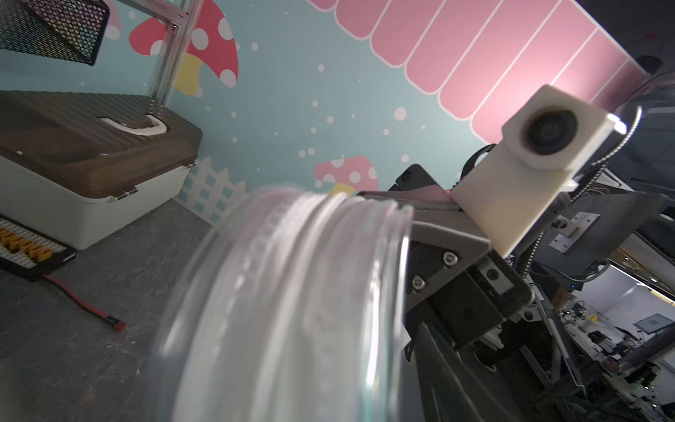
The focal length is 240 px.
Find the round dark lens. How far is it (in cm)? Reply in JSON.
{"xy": [548, 132], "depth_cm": 11.2}
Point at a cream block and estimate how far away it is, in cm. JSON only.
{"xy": [511, 198], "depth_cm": 13.1}
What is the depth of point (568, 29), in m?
0.526
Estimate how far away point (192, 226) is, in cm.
66.9
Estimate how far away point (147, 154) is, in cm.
48.9
